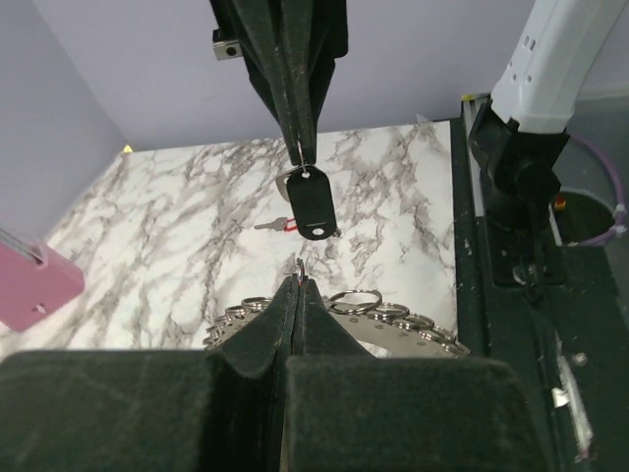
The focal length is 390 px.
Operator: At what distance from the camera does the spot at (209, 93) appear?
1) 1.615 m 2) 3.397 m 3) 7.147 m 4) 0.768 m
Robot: 4)
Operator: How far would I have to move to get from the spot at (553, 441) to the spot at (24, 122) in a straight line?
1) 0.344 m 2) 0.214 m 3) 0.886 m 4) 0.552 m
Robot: 3)
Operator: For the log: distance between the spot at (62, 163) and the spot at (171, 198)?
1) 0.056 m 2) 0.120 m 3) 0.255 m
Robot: 3)
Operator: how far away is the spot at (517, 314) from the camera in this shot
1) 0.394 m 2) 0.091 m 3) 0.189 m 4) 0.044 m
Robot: 1)
